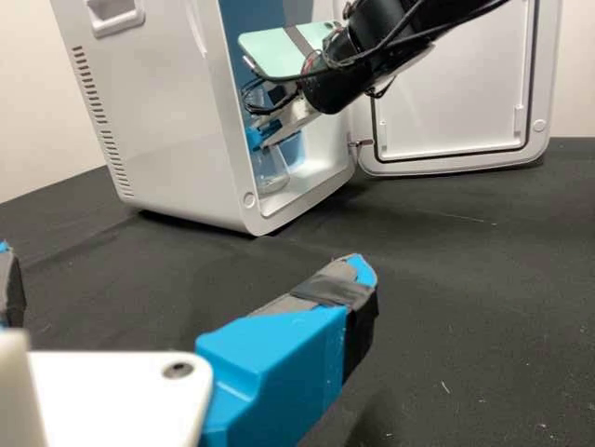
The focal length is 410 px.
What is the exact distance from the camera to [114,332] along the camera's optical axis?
37.2cm

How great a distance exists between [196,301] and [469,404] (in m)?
0.249

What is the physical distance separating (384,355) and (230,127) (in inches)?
10.74

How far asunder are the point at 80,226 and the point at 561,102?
785mm

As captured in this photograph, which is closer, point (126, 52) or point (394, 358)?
point (394, 358)

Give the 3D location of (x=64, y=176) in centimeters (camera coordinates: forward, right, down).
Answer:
(99.3, -54.4, -11.4)

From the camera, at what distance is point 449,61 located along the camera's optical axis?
0.567 metres

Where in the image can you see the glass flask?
(271, 174)

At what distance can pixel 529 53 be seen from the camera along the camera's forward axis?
54.3cm

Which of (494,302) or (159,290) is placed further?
(159,290)

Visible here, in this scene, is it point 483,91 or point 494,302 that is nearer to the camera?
point 494,302

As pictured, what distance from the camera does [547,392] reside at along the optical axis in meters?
0.252

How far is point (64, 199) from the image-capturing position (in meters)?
0.801

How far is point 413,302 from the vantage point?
0.349 m

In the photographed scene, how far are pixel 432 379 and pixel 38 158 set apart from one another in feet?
3.218

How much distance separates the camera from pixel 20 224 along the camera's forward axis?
703mm

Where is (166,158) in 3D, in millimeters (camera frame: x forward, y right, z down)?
(519, -159, -82)

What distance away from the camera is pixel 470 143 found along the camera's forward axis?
604mm
